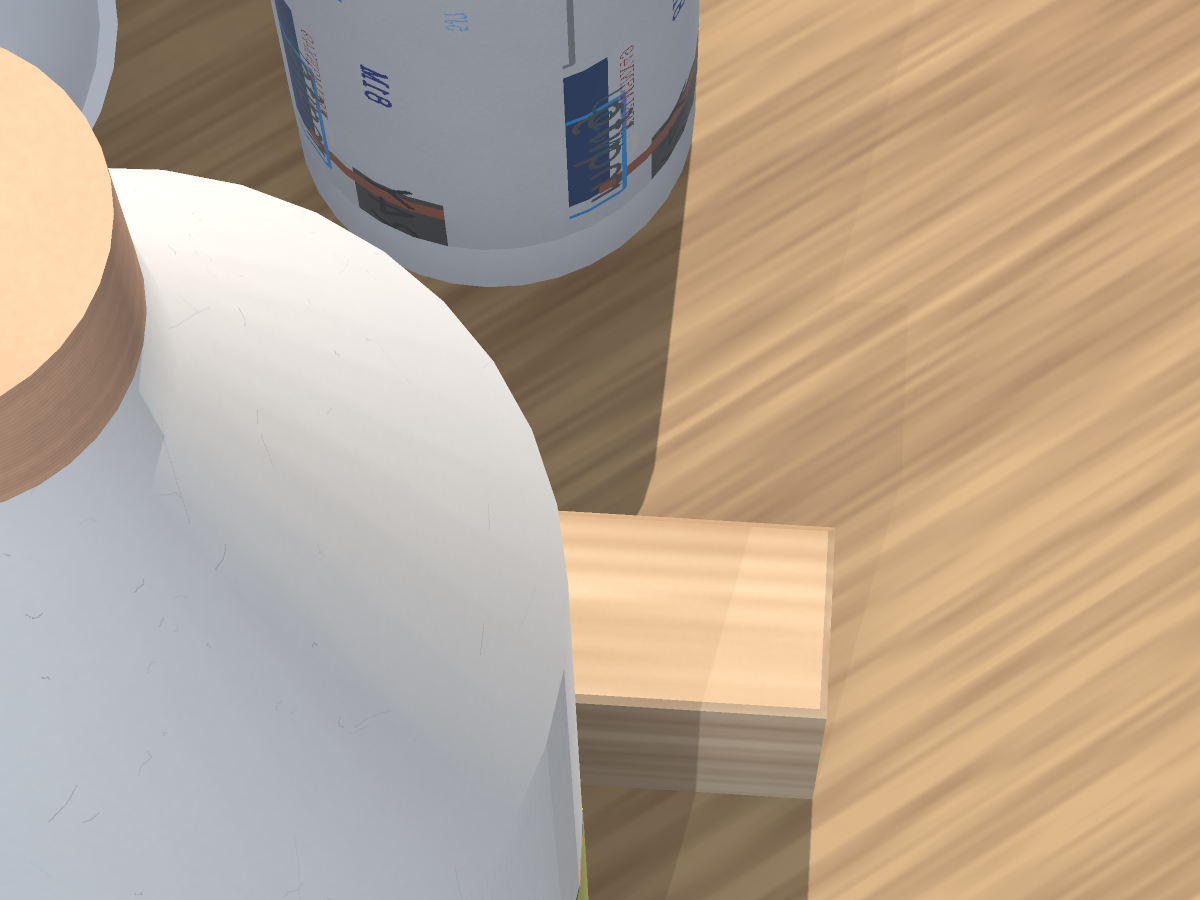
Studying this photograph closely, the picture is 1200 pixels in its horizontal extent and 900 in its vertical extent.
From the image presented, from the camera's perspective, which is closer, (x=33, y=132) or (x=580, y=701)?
(x=33, y=132)

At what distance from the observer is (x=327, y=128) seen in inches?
20.92

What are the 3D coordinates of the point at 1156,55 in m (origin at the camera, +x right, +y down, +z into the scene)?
(0.097, -0.069, 0.577)

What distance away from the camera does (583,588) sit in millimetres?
493

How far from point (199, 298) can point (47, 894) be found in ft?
0.16

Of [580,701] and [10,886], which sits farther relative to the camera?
[580,701]

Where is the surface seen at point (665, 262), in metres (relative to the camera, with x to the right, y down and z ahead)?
(0.011, -0.032, 0.563)

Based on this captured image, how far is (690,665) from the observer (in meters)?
0.49

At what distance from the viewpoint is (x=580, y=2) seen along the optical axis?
47.9 centimetres

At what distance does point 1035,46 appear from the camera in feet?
1.90

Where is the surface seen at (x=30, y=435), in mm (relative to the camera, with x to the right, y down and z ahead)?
(-39, -1, 224)

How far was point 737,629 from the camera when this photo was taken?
0.49m

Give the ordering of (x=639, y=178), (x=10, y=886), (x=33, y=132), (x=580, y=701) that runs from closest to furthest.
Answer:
(x=33, y=132)
(x=10, y=886)
(x=580, y=701)
(x=639, y=178)

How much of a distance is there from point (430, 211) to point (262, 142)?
0.161 feet

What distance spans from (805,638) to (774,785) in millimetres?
40

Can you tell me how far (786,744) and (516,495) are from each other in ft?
0.71

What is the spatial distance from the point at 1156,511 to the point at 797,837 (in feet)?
0.27

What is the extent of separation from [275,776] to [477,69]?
9.50 inches

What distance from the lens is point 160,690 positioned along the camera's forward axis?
0.25 metres

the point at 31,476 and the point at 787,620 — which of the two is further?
the point at 787,620

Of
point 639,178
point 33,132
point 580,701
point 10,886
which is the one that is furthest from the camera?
point 639,178

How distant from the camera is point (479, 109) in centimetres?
50.1

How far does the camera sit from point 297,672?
0.26 meters
